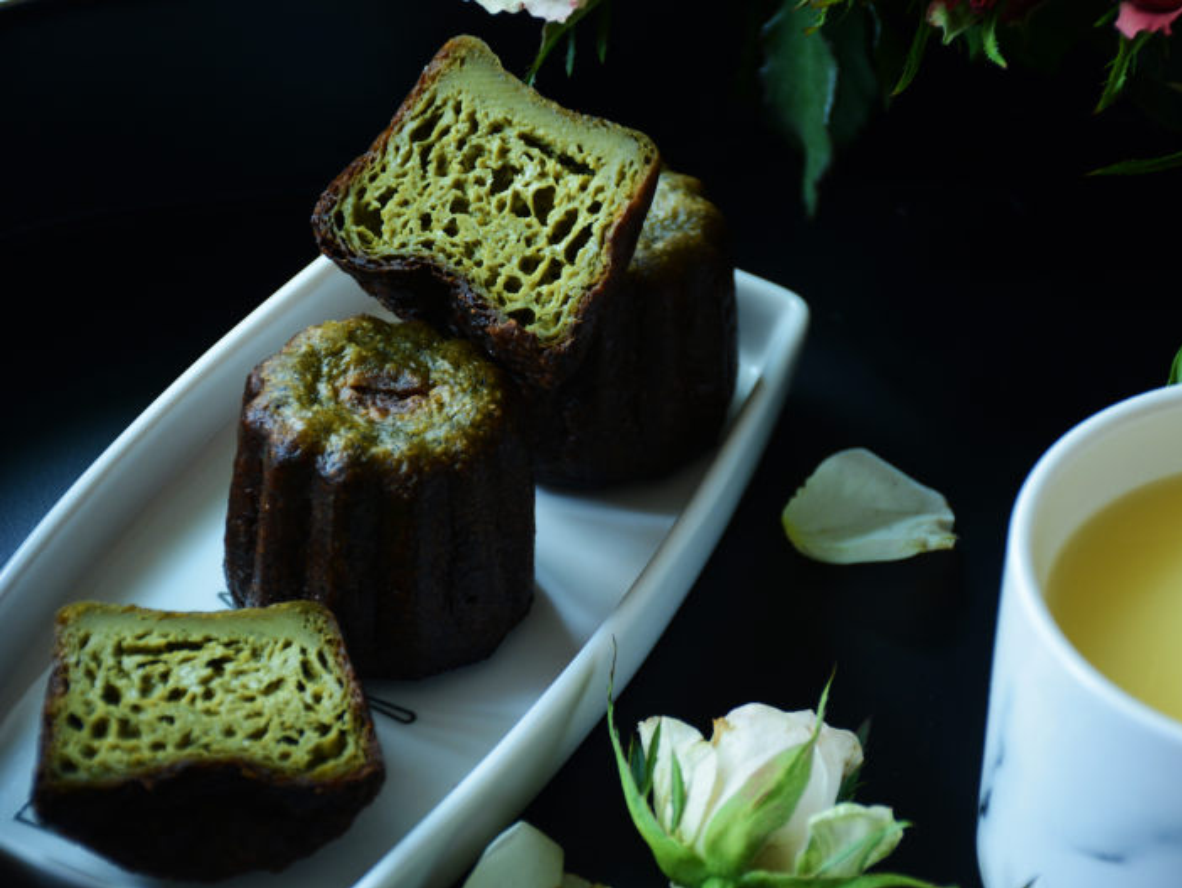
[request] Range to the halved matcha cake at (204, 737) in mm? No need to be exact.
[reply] 378 millimetres
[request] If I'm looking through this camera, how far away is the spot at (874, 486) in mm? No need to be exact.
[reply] 454 millimetres
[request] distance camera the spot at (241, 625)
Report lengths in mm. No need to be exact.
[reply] 399 millimetres
